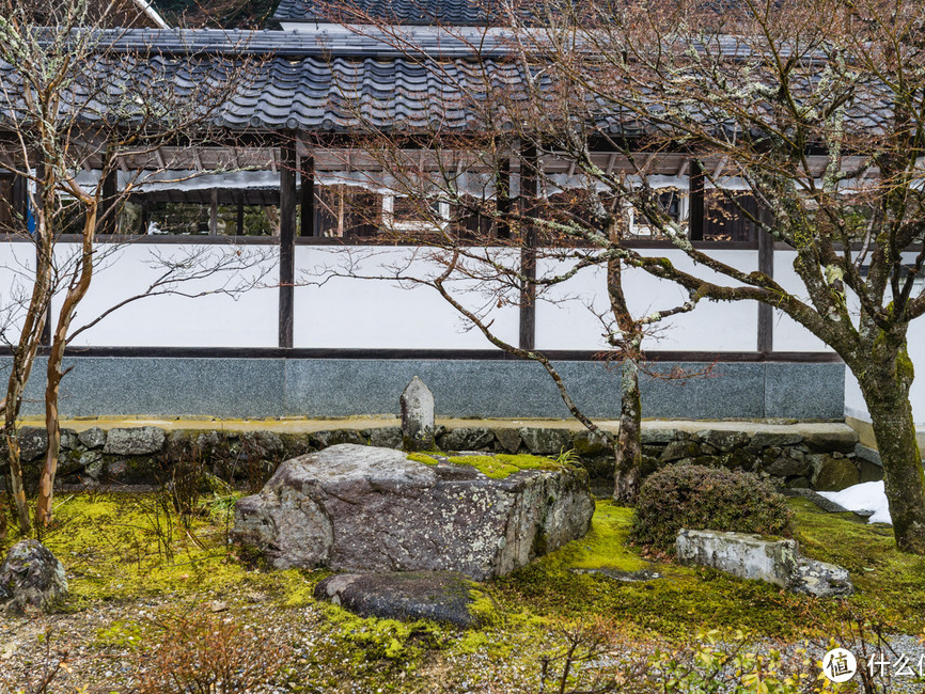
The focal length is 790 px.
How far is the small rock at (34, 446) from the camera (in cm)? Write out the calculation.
Endpoints: (29, 426), (29, 461)
Actual span ~ 34.7 cm
Span in pixels = 461 - 426 = 35 px
Distance = focal length * actual span / span in pixels = 790 * 34.7 / 35 = 783.2 cm
